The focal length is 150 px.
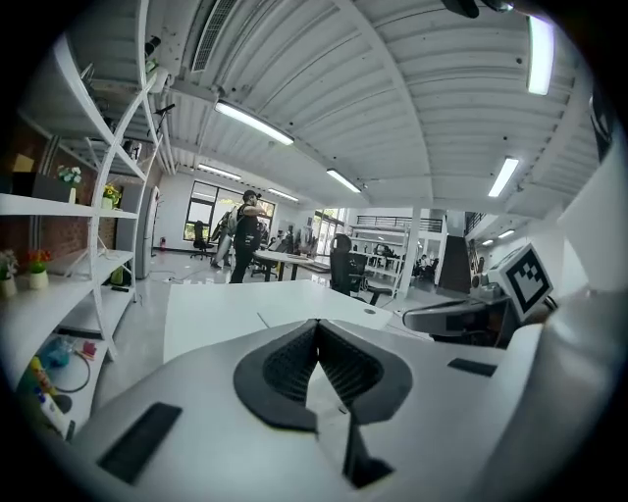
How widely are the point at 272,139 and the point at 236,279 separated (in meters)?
2.619

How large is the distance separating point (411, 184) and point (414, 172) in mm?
600

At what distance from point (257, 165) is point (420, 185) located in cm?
417.3

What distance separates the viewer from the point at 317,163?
9.108 feet

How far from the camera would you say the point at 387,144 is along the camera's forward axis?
202.5cm

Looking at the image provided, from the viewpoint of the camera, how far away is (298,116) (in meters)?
1.774

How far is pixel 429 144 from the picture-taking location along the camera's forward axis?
5.536ft

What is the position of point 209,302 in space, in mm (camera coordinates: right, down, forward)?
(-370, 186, 439)

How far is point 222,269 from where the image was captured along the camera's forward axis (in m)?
3.416

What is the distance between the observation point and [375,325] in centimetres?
50.3

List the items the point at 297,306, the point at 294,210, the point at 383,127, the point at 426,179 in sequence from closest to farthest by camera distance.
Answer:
the point at 297,306 → the point at 383,127 → the point at 426,179 → the point at 294,210

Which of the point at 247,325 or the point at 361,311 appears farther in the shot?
the point at 361,311

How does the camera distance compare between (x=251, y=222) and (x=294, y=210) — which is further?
(x=294, y=210)

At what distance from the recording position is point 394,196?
3958mm

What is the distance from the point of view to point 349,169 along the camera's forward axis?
309.7 centimetres

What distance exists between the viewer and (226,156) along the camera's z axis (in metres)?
3.046

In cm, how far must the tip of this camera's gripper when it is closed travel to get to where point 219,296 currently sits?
56.1

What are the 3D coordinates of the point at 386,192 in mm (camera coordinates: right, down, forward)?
(2046, -1643, 3866)

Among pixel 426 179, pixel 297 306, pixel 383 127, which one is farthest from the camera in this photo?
pixel 426 179

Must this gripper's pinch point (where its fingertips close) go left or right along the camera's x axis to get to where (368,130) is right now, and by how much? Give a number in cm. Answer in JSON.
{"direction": "right", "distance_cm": 81.3}

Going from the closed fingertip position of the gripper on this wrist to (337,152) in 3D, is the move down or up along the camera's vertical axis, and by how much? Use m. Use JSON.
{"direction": "up", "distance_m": 1.964}

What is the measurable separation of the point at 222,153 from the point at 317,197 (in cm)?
317.4

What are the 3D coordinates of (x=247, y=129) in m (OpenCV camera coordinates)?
(-1.223, -2.187, 2.122)

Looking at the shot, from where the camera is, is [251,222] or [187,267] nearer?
[251,222]

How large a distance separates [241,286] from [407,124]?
8.684 ft

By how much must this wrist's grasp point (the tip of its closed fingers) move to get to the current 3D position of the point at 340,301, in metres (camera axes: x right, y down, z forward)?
(0.122, 0.207, 0.601)

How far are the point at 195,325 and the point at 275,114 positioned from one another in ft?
8.907
